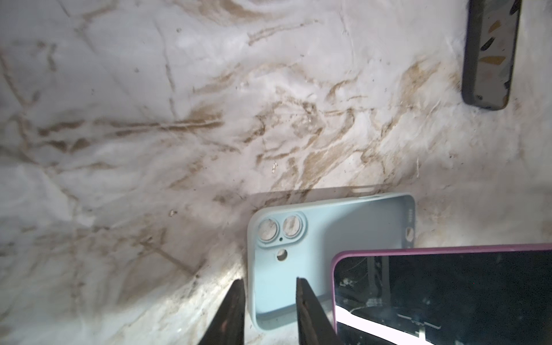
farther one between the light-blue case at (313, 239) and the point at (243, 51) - The light-blue case at (313, 239).
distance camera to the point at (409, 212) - 17.7 cm.
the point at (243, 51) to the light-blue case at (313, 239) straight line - 12.2 cm.
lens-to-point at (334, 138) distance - 14.2 cm.
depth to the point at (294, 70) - 12.6 cm.
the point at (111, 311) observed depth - 9.8 cm.
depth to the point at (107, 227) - 9.5 cm.
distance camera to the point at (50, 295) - 8.9 cm.
